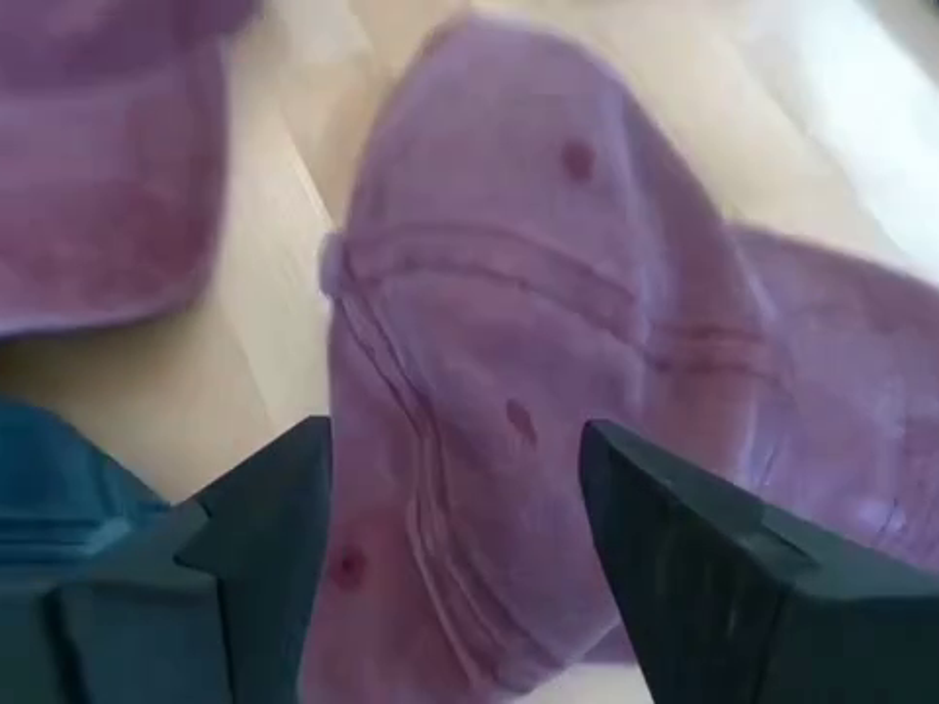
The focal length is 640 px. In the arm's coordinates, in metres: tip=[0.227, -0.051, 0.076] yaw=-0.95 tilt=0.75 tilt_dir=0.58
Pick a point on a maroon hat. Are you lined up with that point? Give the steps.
Maroon hat: pixel (554, 294)
Spot straight below the gripper: (440, 506)
Error right in the picture ≈ 0.030 m
Error up in the picture ≈ 0.055 m
Picture right, in the arm's axes = (cos(yaw), sin(yaw)) = (cos(-0.95), sin(-0.95)) = (0.582, -0.813)
Picture up, in the arm's axes = (-sin(yaw), cos(yaw)) = (0.813, 0.582)
Move = error right * picture right + error up * picture up = 0.030 * (0.582, -0.813) + 0.055 * (0.813, 0.582) = (0.062, 0.008) m
Target = tip + move = (0.227, -0.051) + (0.062, 0.008) = (0.289, -0.043) m
Distance to move = sqrt(0.062^2 + 0.008^2) = 0.063 m
Lined up (within 0.02 m)? 0.063 >= 0.02, so no
